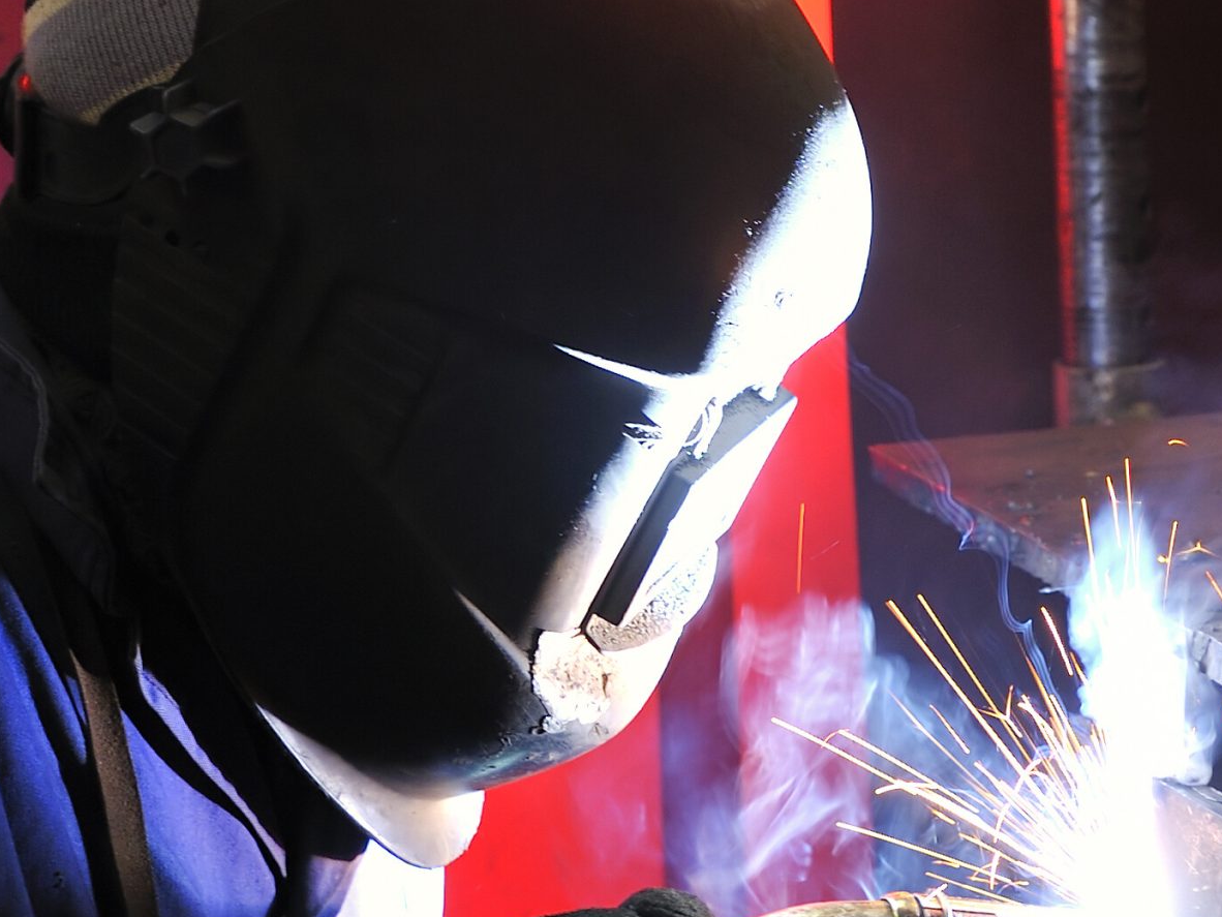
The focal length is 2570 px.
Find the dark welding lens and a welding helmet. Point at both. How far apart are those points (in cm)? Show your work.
Dark welding lens: pixel (694, 497), depth ≈ 85.3 cm
Welding helmet: pixel (458, 326), depth ≈ 79.4 cm
Offset in the image plane ≈ 8.7 cm
Depth offset = 85.3 − 79.4 = 5.9 cm
Straight-line distance = √(offset in the image plane² + depth offset²) = √(8.7² + 5.9²) = 10.5 cm
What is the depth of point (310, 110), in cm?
78.0
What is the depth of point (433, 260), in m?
0.787
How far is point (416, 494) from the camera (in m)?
0.803
